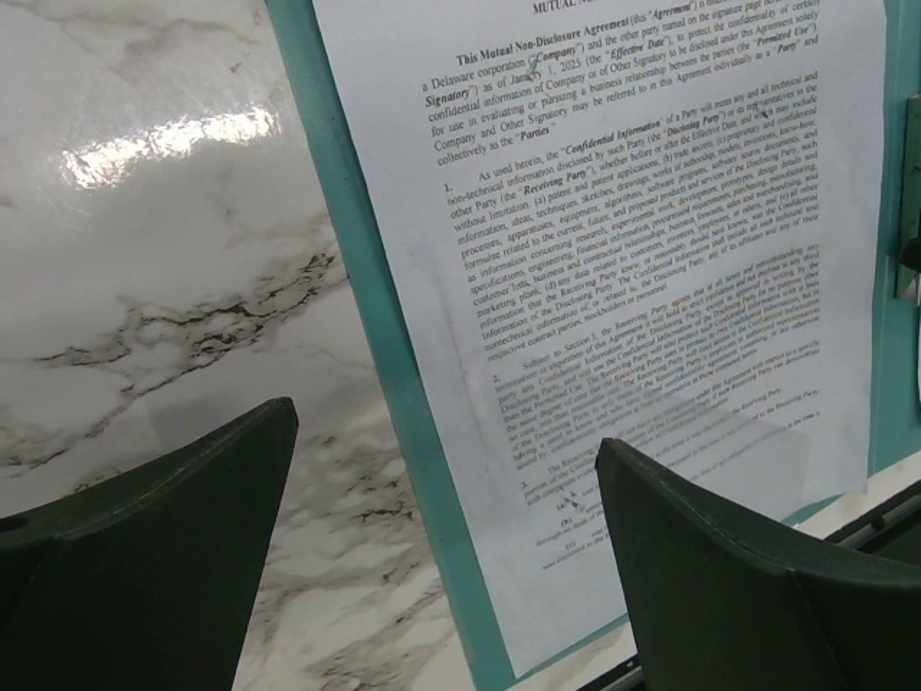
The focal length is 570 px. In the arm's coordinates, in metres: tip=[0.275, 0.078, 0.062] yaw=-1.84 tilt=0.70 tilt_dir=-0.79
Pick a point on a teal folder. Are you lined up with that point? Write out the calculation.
Teal folder: pixel (897, 411)
Going straight down, the gripper lands at: (393, 374)
Gap right in the image: about 0.287 m
Gap up in the image: about -0.060 m
Image right, in the arm's axes = (cos(yaw), sin(yaw)) = (cos(-1.84), sin(-1.84)) = (-0.266, -0.964)
Image up, in the arm's axes = (-sin(yaw), cos(yaw)) = (0.964, -0.266)
Move = gap right * image right + gap up * image up = 0.287 * (-0.266, -0.964) + (-0.060) * (0.964, -0.266) = (-0.134, -0.261) m
New position = tip + move = (0.275, 0.078) + (-0.134, -0.261) = (0.141, -0.183) m
Distance to move = sqrt((-0.134)^2 + (-0.261)^2) = 0.293 m
Lined up (within 0.02 m)? 0.293 >= 0.02, so no
